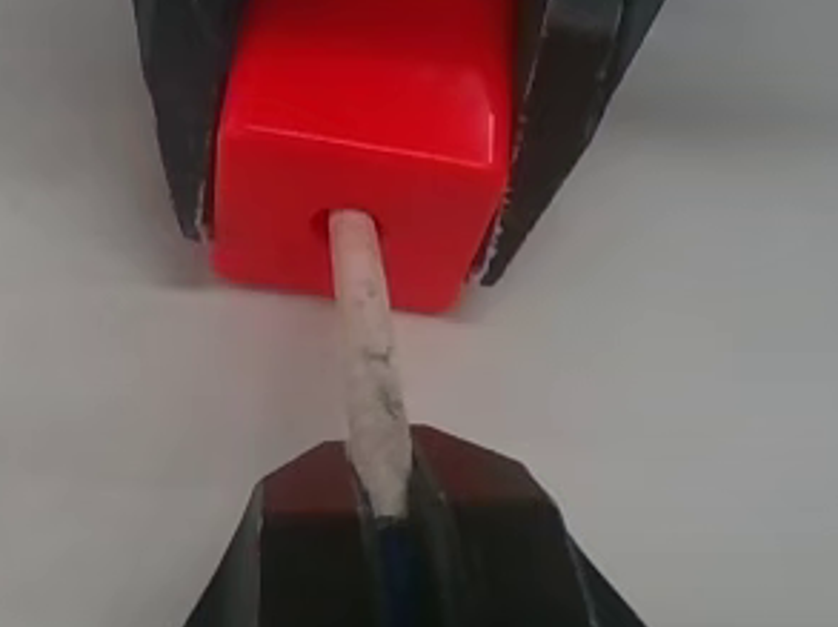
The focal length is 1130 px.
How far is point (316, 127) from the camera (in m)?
0.111
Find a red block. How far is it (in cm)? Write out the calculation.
Position in the image: (370, 84)
Edge pixels: (227, 95), (509, 142)
Size in pixels = √((509 − 227)² + (142 − 95)²) = 286 px
True size ≈ 2.9 cm
Depth = focal length × true size ÷ size in pixels = 1130 × 2.9 ÷ 286 = 11.5 cm
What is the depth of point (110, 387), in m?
0.132
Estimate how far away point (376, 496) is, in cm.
8.9
